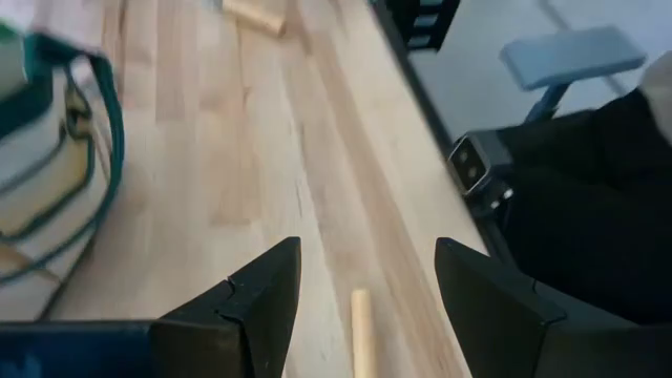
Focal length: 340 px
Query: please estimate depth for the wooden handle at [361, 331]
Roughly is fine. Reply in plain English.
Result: From the lens, the wooden handle at [361, 331] is about 24 centimetres away.
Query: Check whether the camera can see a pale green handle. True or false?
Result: False.
